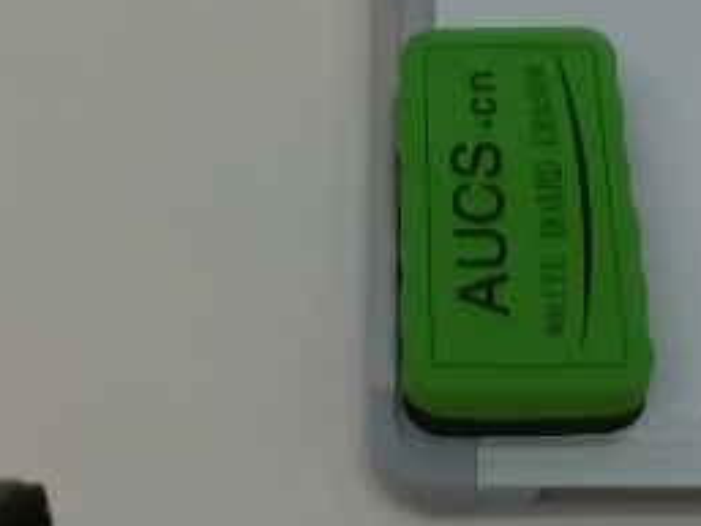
<question>Estimate the camera's range to the spot at pixel (557, 241). I need it in cm.</question>
<answer>approximately 41.0 centimeters</answer>
<question>What is the distance between the camera and the eraser near (516, 227)? I need it in cm.</question>
<answer>approximately 41.3 centimeters</answer>
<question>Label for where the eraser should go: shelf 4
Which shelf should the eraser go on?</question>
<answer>The eraser should go on shelf 4.</answer>
<question>Straight-line distance, the spot at pixel (394, 107) to the eraser near (516, 227)? I need it in cm.</question>
<answer>approximately 7.0 centimeters</answer>
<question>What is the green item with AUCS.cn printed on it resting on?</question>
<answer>The corner of a whiteboard</answer>
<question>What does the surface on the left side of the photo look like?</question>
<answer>It is a plain, smooth, light greyish surface.</answer>
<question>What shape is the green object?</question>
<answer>Rectangular with rounded corners</answer>
